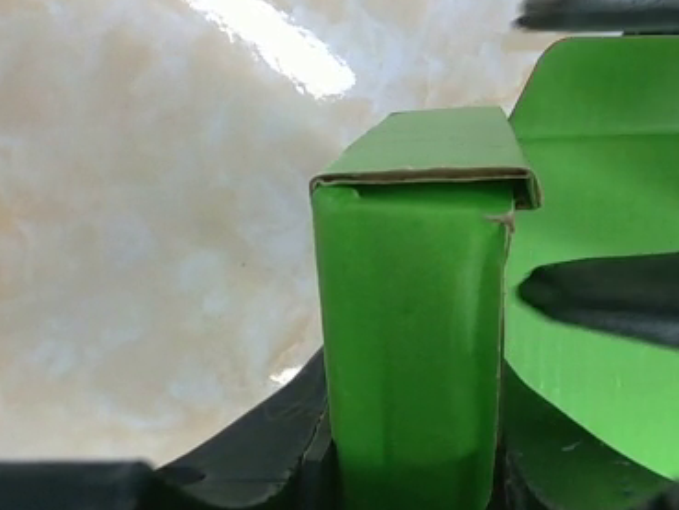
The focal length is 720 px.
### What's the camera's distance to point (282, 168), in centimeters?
approx. 26.6 cm

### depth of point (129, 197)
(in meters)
approx. 0.247 m

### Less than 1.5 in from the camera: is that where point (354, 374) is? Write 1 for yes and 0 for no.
0

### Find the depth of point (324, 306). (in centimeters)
approx. 8.3 cm

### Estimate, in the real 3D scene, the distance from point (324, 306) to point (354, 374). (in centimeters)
approx. 0.9 cm

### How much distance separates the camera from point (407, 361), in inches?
approx. 3.2 in

